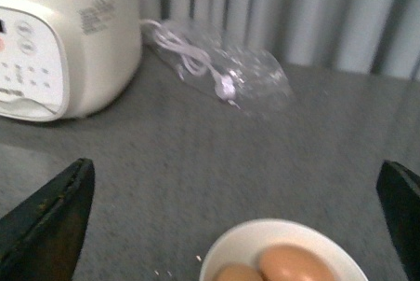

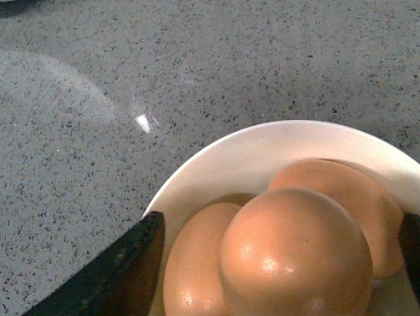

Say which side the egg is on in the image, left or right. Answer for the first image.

Right

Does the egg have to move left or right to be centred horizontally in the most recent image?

Left

